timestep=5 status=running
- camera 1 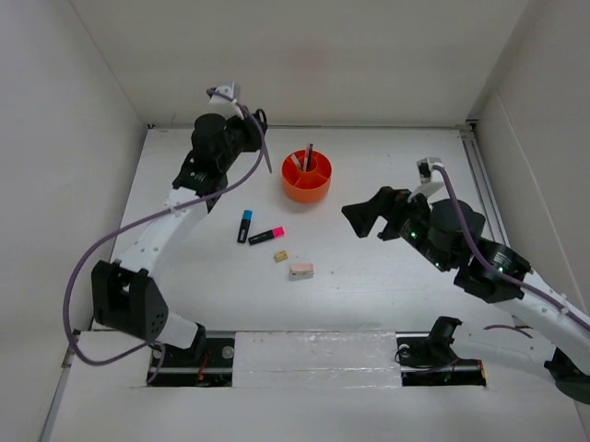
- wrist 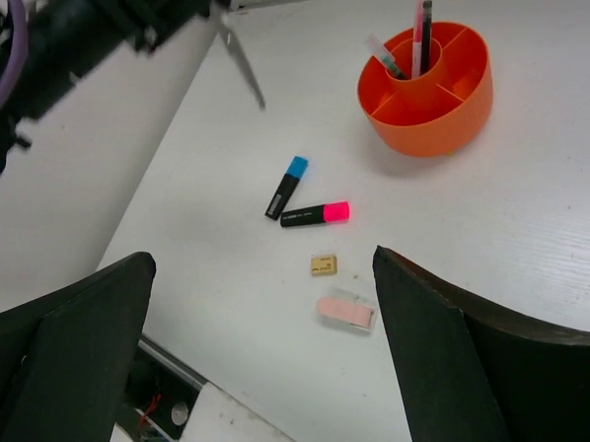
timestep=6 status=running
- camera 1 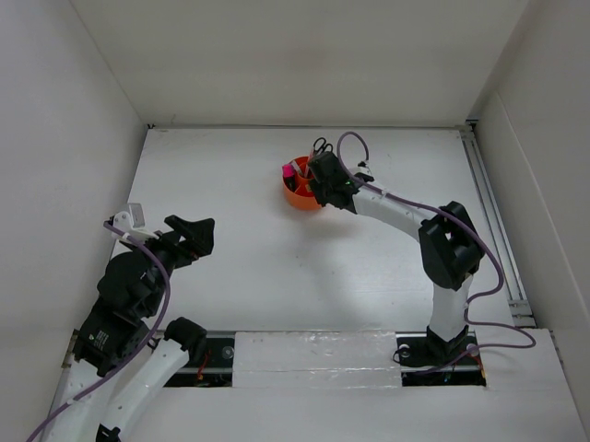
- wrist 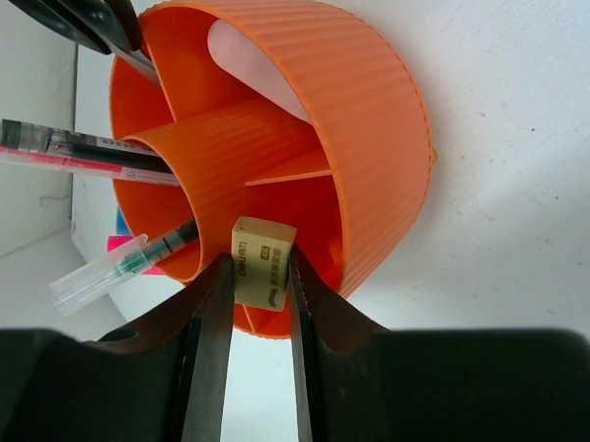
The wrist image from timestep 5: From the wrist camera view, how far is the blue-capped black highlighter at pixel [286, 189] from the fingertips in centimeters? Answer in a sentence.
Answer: I estimate 44.3 centimetres.
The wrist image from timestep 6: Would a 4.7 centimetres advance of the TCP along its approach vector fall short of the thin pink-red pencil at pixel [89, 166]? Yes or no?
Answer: no
